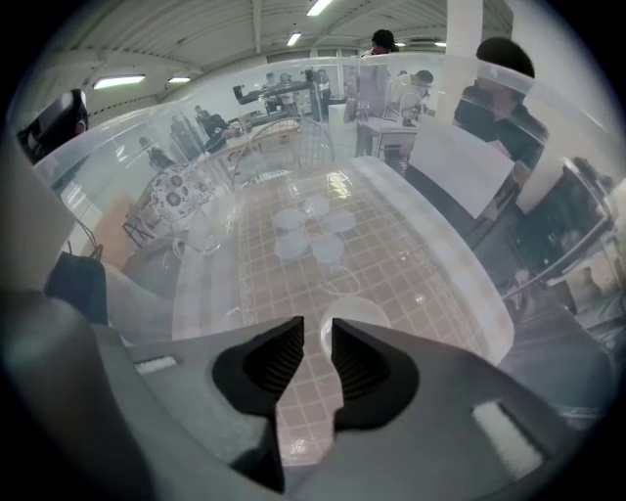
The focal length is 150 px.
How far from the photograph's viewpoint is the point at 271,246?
29.6cm

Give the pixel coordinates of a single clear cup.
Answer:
[357,314]

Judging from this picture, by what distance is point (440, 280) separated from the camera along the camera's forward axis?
0.220m

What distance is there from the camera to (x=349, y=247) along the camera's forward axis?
27.7cm

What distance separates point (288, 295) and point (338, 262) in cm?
10.6

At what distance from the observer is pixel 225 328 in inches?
8.42

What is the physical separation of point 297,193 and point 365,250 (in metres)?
0.231

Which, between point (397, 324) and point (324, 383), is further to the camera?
point (397, 324)

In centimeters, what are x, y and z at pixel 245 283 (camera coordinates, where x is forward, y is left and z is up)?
(25.7, 13.6, -7.1)

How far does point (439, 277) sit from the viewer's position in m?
0.223

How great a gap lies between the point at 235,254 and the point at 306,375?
26.2 centimetres

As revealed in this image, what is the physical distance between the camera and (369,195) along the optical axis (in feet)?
1.140

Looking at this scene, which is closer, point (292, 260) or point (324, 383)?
point (324, 383)

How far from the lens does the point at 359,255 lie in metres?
0.265

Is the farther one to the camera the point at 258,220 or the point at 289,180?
the point at 289,180

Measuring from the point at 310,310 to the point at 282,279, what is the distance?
7.5 cm

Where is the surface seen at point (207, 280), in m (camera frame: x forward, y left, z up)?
(0.265, 0.231, -0.074)

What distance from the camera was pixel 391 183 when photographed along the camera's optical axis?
36.5cm
